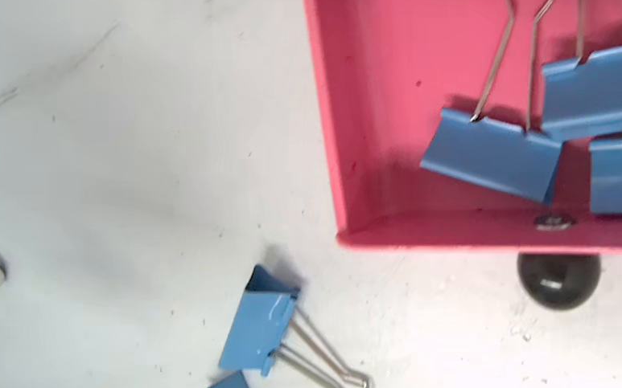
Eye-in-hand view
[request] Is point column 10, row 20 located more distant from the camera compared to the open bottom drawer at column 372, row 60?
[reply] yes
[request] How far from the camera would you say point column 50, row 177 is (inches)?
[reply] 15.7
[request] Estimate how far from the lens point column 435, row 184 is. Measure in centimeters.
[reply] 22.0
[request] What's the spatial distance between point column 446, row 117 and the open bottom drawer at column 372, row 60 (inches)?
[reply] 1.6
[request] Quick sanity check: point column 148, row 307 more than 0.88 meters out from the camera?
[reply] no
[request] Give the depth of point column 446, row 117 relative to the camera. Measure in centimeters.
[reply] 20.7
